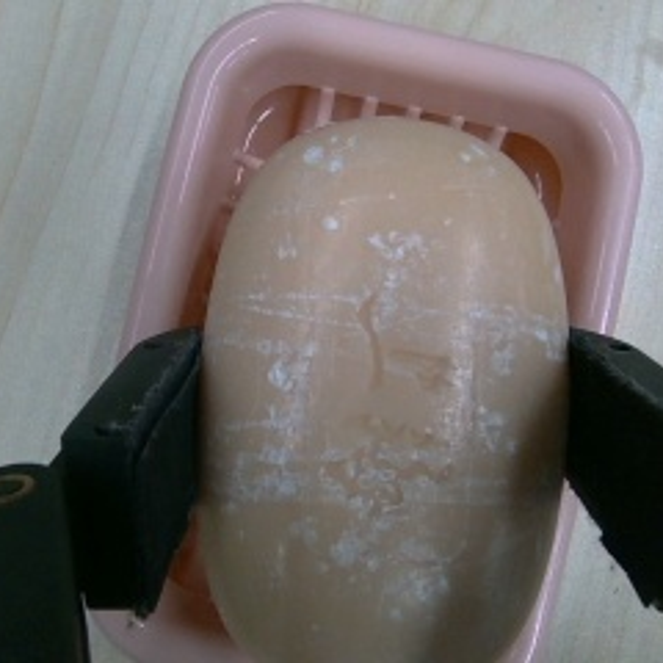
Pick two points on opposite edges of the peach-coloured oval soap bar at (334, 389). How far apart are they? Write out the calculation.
True size ~ 5.2 cm
Endpoints: (202, 387), (564, 395)
Apparent size = sqrt((564 - 202)**2 + (395 - 387)**2) = 362 px
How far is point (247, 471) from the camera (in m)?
0.080
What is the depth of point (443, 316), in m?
0.078
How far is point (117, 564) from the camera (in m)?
0.068
